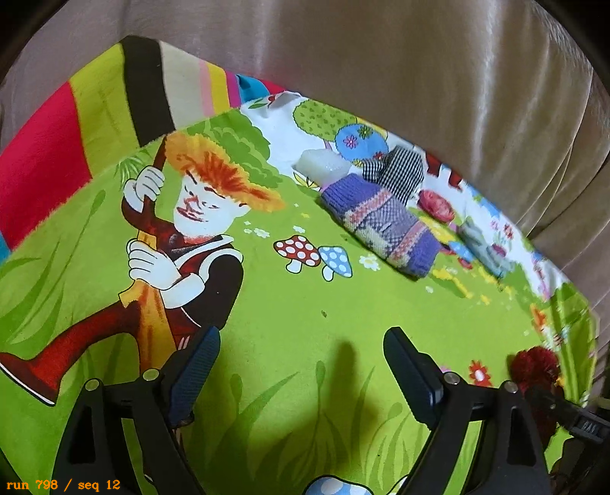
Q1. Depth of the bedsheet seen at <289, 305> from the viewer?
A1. 0.149 meters from the camera.

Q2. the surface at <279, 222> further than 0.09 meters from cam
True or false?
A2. True

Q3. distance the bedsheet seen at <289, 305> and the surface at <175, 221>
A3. Just about 0.103 meters.

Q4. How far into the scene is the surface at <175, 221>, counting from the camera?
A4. That's 0.153 meters.

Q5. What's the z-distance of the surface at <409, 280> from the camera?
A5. That's 0.204 meters.

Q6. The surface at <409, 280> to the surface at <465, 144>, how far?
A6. That's roughly 0.318 meters.

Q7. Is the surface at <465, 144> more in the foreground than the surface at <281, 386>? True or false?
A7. False

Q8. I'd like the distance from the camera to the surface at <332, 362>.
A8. It's roughly 0.130 meters from the lens.

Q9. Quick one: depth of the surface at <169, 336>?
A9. About 0.110 meters.

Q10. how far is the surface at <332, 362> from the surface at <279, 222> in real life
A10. I'd say 0.123 meters.

